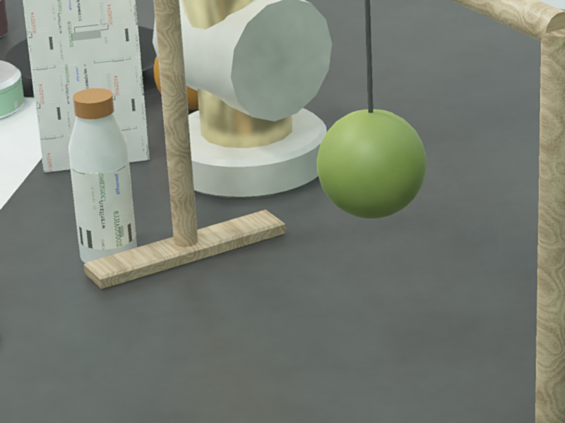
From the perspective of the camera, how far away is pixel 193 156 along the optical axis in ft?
4.828

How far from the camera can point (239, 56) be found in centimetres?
141.0

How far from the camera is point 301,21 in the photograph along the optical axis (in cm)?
143.9

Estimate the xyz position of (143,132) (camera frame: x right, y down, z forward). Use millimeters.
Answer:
(-119, -68, 1537)

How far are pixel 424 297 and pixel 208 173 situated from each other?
0.814 ft

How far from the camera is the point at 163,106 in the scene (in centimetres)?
132.6

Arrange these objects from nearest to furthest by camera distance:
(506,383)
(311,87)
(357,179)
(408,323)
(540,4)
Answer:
(540,4) < (357,179) < (506,383) < (408,323) < (311,87)

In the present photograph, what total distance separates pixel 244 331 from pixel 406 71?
1.674ft

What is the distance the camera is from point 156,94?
1.688 metres

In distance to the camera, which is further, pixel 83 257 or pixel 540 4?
pixel 83 257

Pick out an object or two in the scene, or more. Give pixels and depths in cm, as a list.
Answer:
- ball [371, 163]: 105.5 cm

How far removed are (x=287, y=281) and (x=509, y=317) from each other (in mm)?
172

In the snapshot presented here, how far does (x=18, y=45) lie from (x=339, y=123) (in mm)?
757

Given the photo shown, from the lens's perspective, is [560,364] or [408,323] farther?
[408,323]

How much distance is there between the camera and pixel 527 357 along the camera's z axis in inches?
48.15

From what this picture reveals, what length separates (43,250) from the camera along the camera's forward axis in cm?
140.5

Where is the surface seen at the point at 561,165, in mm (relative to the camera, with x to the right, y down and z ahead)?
(142, -24, 910)

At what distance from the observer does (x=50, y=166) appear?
60.40 inches
